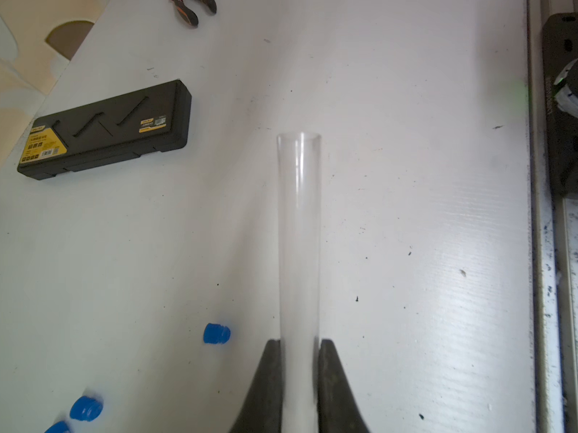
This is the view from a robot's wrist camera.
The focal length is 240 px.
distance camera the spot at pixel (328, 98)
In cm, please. Approx. 28.8 cm
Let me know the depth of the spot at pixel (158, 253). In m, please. Approx. 0.277 m
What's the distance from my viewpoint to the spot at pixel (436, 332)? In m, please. Approx. 0.188 m
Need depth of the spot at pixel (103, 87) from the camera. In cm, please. Approx. 41.0 cm
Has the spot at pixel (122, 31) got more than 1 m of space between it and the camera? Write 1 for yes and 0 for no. 0
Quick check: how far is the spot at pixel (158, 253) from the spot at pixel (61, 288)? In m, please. Approx. 0.128 m
